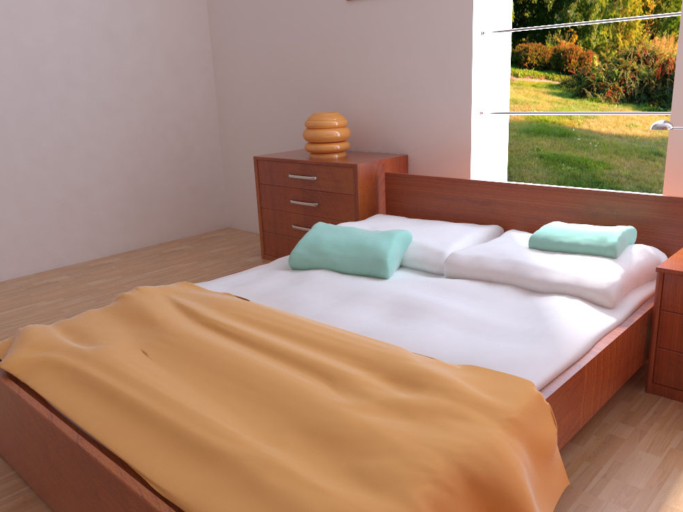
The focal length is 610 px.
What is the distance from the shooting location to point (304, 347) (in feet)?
5.30

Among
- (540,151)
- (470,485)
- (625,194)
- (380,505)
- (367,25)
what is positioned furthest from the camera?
(540,151)

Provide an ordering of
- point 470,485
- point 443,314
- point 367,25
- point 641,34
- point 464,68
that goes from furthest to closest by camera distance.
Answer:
point 641,34
point 367,25
point 464,68
point 443,314
point 470,485

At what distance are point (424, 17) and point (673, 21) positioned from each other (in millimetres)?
2151

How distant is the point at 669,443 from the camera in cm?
170

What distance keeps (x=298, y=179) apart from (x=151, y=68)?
1.41 meters

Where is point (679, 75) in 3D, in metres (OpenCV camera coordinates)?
(1.29, -0.69, 2.31)

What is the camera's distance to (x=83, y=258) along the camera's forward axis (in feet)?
12.5

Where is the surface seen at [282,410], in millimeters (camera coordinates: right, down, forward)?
(-129, 335, 1320)

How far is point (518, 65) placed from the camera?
15.5ft

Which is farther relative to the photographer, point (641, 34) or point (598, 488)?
point (641, 34)

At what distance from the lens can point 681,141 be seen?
7.74 ft

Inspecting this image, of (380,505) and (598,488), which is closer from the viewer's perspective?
(380,505)

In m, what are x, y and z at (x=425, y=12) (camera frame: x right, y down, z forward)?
(0.42, -1.20, 3.01)

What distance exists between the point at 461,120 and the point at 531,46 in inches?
81.0

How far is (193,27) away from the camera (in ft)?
13.5

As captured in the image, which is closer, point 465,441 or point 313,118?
point 465,441

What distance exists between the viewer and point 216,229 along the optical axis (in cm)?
451

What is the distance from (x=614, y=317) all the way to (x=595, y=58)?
3.24 m

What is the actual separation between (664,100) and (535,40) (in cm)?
103

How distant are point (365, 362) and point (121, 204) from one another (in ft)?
9.54

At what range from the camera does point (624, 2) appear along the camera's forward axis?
423cm

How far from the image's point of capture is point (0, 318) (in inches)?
114
